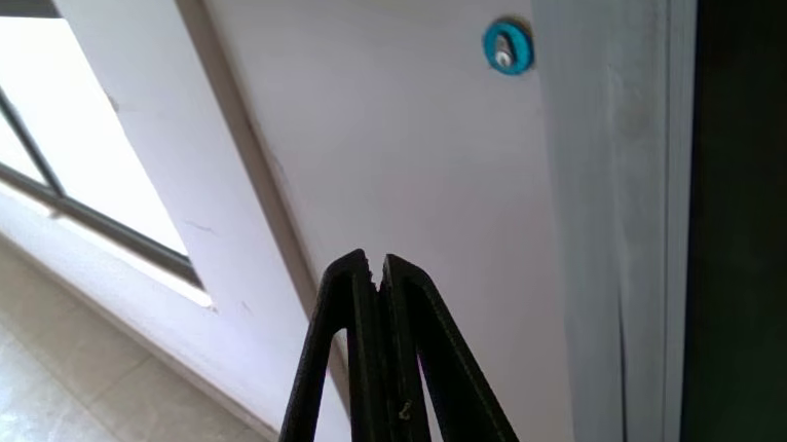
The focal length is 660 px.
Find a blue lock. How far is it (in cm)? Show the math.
Position in the image: (510, 53)
Edge pixels: (509, 17), (509, 74)
Span in the image = 74 - 17 = 57 px
Real span ≈ 4.9 cm
Distance from the camera = focal length × real span / span in the image = 660 × 4.9 / 57 = 56.7 cm
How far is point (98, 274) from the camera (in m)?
2.379
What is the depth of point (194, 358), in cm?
204.8
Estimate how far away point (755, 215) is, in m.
0.276
